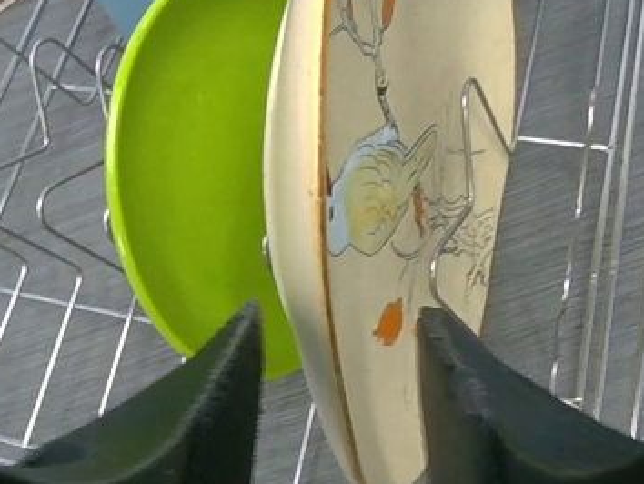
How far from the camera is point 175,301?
22.1cm

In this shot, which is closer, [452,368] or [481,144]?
[452,368]

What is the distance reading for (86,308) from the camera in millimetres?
349

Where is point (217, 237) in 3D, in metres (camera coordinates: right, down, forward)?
(-0.034, -0.002, 0.237)

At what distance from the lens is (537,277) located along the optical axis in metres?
0.306

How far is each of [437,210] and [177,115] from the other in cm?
9.2

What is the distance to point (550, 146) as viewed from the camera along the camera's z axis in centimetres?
32.6

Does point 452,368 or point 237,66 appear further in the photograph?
point 237,66

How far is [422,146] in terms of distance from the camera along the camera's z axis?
22.9 cm

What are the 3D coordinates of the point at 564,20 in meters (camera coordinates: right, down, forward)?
(0.121, -0.110, 0.348)

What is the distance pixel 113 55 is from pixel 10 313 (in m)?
0.152

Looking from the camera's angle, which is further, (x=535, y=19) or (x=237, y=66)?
(x=535, y=19)

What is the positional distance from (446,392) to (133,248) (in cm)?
12.7

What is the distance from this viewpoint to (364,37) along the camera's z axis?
0.183m

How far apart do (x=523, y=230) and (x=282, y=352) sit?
0.409 feet

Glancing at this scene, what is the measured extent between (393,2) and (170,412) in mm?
144

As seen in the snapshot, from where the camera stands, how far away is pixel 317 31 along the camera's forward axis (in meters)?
0.140

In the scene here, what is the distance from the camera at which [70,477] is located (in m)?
0.067

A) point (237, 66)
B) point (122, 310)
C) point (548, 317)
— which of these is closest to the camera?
point (237, 66)

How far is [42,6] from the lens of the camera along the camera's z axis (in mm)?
402

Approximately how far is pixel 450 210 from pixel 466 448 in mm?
175

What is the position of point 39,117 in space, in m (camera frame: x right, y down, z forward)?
(-0.155, -0.068, 0.400)

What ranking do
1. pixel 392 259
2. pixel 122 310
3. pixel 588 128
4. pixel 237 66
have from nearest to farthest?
1. pixel 392 259
2. pixel 237 66
3. pixel 588 128
4. pixel 122 310
